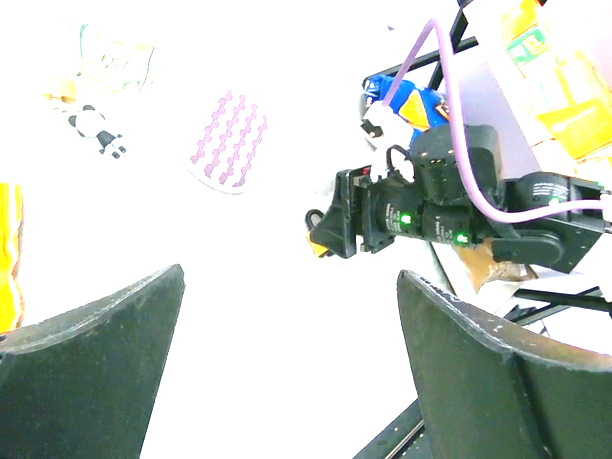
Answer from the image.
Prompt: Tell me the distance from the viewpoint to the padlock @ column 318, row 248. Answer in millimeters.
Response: The camera sees the padlock @ column 318, row 248 at a depth of 501 mm.

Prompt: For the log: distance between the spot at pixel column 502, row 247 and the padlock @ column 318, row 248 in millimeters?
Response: Taking depth into account, the spot at pixel column 502, row 247 and the padlock @ column 318, row 248 are 236 mm apart.

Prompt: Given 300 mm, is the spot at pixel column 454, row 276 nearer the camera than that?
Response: No.

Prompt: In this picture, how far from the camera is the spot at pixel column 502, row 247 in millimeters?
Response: The image puts the spot at pixel column 502, row 247 at a depth of 323 mm.

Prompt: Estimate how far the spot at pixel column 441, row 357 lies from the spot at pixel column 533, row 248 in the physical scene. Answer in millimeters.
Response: The vector from the spot at pixel column 533, row 248 to the spot at pixel column 441, row 357 has a length of 259 mm.

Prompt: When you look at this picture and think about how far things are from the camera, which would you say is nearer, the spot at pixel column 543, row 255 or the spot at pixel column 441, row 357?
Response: Between the spot at pixel column 543, row 255 and the spot at pixel column 441, row 357, the one closer to the camera is the spot at pixel column 441, row 357.

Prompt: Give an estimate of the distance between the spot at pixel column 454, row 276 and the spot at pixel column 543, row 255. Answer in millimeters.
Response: The spot at pixel column 454, row 276 and the spot at pixel column 543, row 255 are 331 mm apart.

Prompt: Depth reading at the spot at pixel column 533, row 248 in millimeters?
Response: The spot at pixel column 533, row 248 has a depth from the camera of 308 mm.

